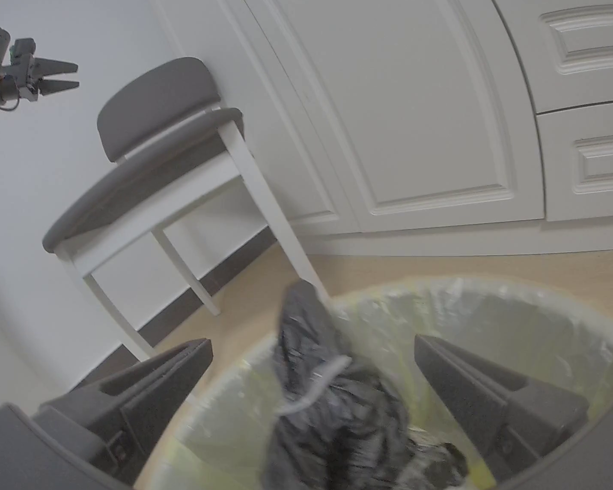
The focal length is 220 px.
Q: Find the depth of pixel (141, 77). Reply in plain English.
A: Estimated at 18.0in.
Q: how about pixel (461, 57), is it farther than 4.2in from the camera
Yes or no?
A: yes
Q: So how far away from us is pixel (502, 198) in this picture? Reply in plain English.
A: That's 11.8in.
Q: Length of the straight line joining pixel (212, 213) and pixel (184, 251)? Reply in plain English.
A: About 7.5in.
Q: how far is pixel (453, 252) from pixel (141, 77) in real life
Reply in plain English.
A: The distance is about 38.2in.
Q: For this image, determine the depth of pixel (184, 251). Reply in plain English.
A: Pixel (184, 251) sits about 32.0in away.
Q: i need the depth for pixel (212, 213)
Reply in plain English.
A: It's roughly 34.4in from the lens.
